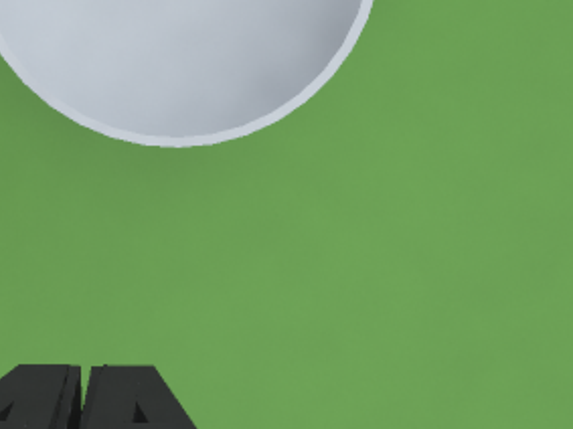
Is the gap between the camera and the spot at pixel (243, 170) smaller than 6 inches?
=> Nope
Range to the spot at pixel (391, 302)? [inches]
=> 15.1 inches
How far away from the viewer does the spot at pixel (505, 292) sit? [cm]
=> 38.5 centimetres
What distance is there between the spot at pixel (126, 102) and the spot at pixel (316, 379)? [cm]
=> 12.4 centimetres
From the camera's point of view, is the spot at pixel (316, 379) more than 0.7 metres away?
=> Nope
